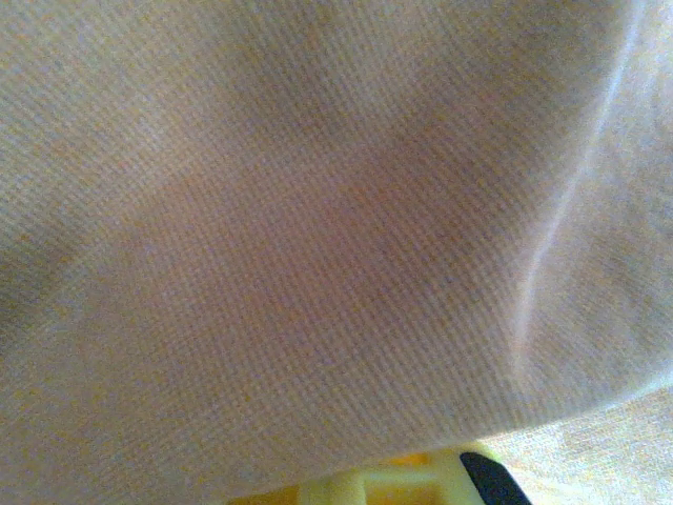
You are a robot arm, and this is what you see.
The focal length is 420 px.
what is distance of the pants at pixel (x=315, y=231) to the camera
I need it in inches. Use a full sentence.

Measured from the camera, the pants at pixel (x=315, y=231) is 2.8 inches away.

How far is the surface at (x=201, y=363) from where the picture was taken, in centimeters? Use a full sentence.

The surface at (x=201, y=363) sits 6.7 centimeters from the camera.

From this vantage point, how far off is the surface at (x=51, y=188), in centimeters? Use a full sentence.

The surface at (x=51, y=188) lies at roughly 6.8 centimeters from the camera.

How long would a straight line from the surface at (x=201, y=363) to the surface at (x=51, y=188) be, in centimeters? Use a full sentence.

Taking depth into account, the surface at (x=201, y=363) and the surface at (x=51, y=188) are 3.8 centimeters apart.

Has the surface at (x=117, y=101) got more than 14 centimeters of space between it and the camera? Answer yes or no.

No.

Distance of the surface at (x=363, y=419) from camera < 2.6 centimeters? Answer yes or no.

No.

